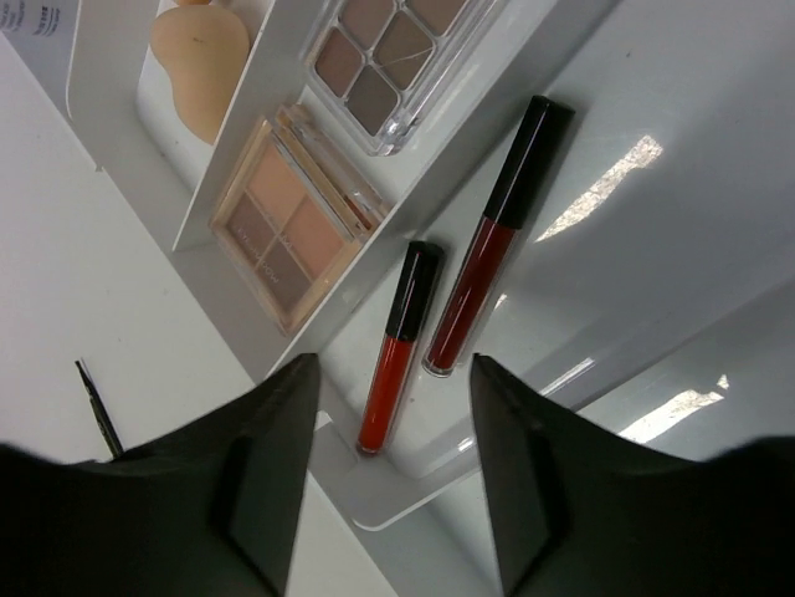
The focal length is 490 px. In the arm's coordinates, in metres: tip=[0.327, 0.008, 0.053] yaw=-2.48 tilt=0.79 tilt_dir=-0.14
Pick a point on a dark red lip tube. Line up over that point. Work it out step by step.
Dark red lip tube: at (542, 131)
Spot straight below the gripper: (451, 328)
Offset right in the image ≈ 0.028 m
Offset up in the image ≈ 0.067 m
Image right, in the arm's axes = (cos(yaw), sin(yaw)) = (cos(-2.48), sin(-2.48)) = (-0.789, -0.614)
Image up, in the arm's axes = (-sin(yaw), cos(yaw)) = (0.614, -0.789)
Move = offset right · image right + offset up · image up = 0.028 · (-0.789, -0.614) + 0.067 · (0.614, -0.789) = (0.019, -0.070) m
New position = tip + move = (0.327, 0.008) + (0.019, -0.070) = (0.346, -0.062) m
Length of the move = √(0.019² + (-0.070)²) = 0.073 m
Already lined up (within 0.02 m)? 0.073 ≥ 0.02, so no
